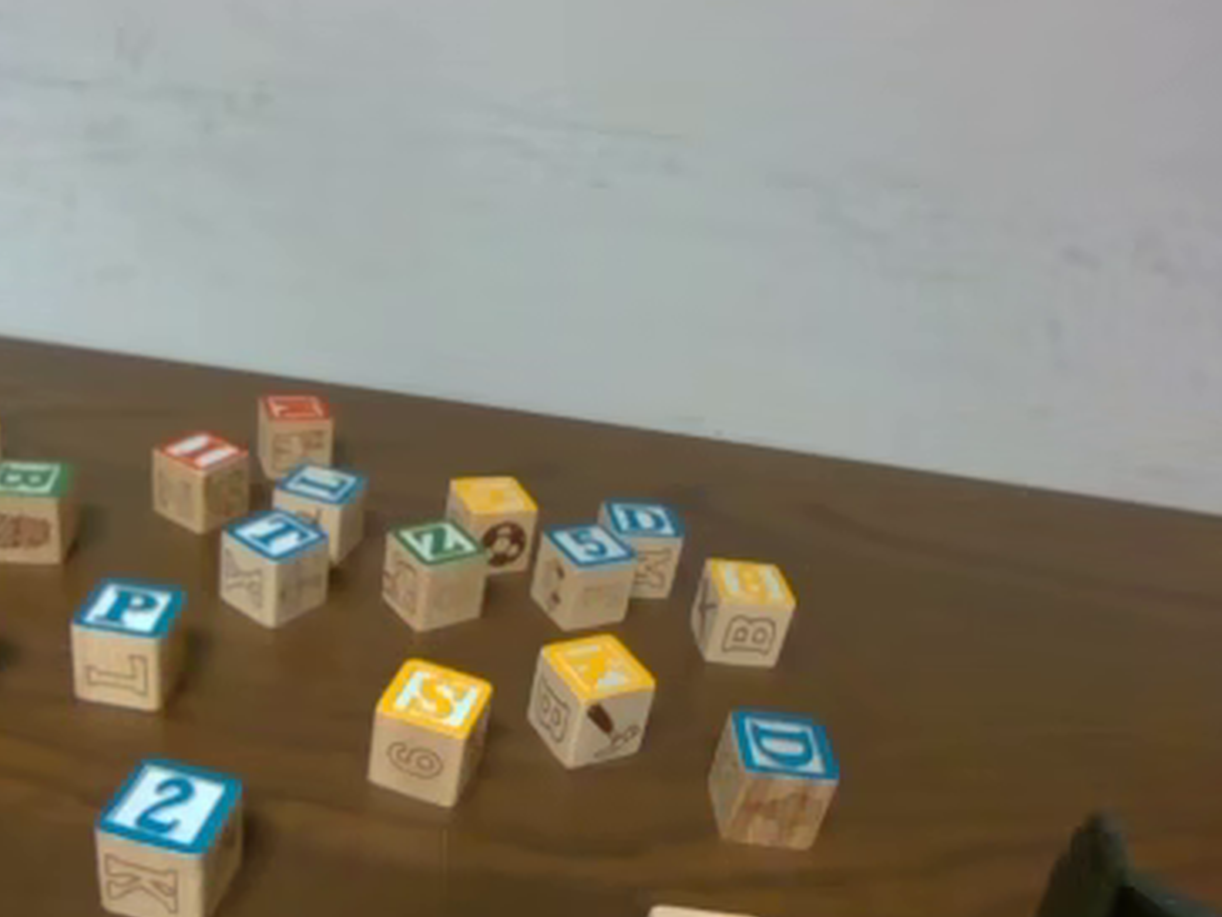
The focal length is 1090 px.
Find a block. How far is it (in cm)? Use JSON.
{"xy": [172, 817], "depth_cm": 28.3}
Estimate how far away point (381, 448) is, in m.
0.554
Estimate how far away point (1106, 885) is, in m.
0.088
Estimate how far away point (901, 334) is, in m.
0.586
